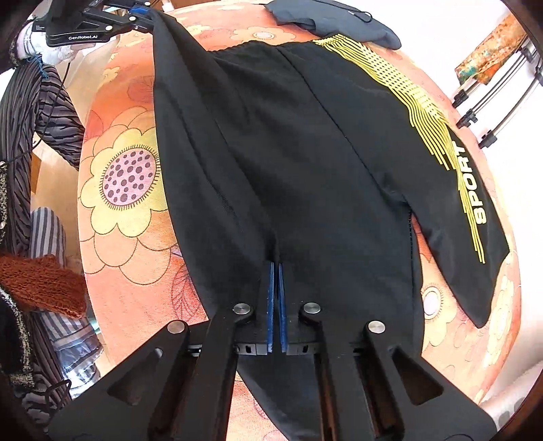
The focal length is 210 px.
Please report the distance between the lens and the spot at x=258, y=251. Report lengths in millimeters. 132
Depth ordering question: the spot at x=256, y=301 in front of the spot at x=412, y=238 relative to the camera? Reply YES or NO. YES
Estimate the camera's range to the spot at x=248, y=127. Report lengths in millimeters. 162
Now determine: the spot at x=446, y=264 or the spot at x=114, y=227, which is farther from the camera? spot at x=446, y=264
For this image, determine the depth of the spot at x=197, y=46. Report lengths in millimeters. 145
